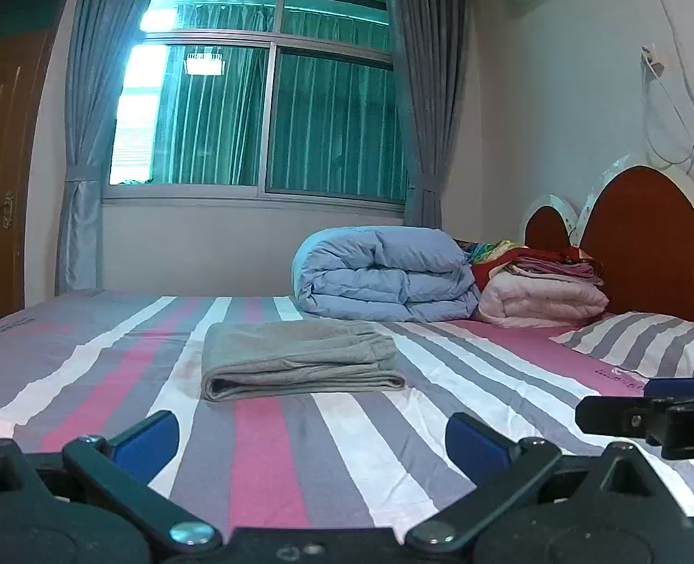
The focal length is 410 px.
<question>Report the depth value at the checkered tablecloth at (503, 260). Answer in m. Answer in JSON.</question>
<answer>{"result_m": null}</answer>
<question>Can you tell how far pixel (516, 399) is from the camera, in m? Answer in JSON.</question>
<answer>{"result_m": 0.53}</answer>
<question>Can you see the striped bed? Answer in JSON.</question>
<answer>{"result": true}</answer>
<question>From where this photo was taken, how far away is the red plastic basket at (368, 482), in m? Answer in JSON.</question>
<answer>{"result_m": null}</answer>
